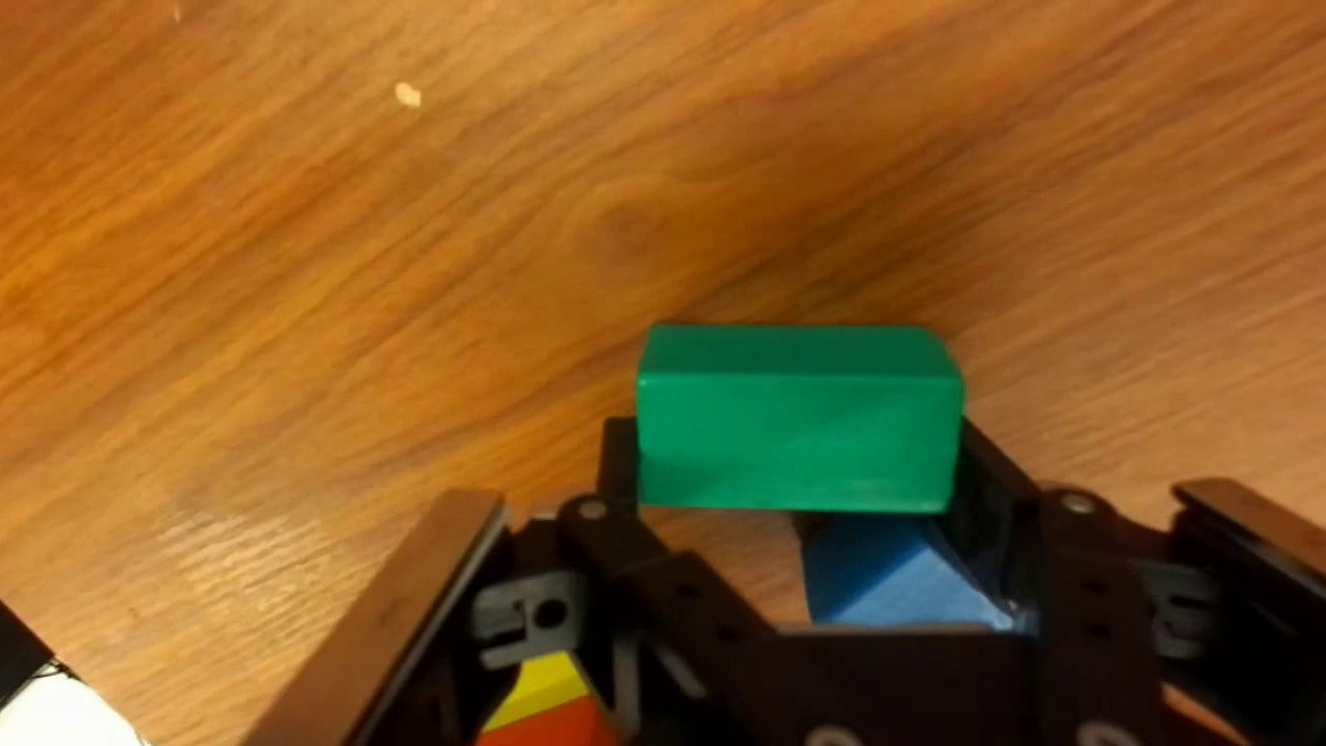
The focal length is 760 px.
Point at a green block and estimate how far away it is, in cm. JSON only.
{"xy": [799, 418], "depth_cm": 14.2}
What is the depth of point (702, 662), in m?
0.081
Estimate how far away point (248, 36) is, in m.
0.154
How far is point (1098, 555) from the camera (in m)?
0.101
